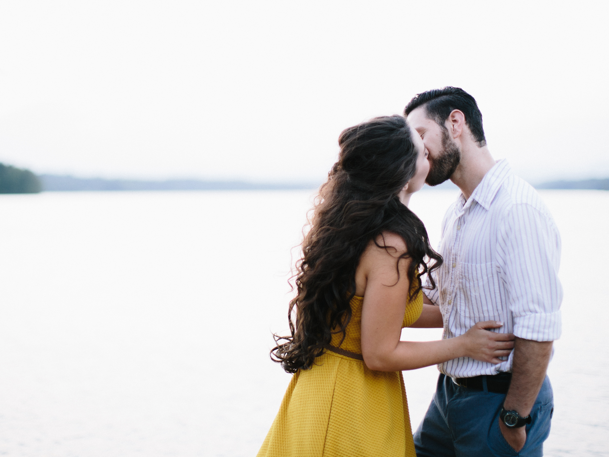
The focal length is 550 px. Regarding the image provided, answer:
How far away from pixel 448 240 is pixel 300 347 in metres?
0.66

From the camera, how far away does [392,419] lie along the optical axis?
1.76 metres

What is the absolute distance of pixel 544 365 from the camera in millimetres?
1673

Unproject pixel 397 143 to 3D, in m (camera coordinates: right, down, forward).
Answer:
(0.28, -0.26, 1.69)

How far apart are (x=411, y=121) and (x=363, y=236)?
58 cm

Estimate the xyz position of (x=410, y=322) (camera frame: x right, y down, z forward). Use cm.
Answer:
(35, 31, 184)

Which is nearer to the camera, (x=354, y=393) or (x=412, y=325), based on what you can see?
(x=354, y=393)

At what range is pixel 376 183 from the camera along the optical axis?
5.49 feet

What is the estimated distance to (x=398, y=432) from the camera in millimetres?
1760

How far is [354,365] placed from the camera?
1720 mm

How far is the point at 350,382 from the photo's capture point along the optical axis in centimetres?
170

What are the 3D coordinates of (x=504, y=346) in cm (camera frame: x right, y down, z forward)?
(61, 36, 172)

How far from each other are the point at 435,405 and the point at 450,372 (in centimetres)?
25

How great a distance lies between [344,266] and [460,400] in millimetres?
643

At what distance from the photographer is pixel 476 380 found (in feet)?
5.96

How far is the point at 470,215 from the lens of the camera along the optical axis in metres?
1.87

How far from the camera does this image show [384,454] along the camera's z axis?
5.52 ft

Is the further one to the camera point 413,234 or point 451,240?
point 451,240

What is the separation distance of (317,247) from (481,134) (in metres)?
0.74

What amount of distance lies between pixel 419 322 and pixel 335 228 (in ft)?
2.39
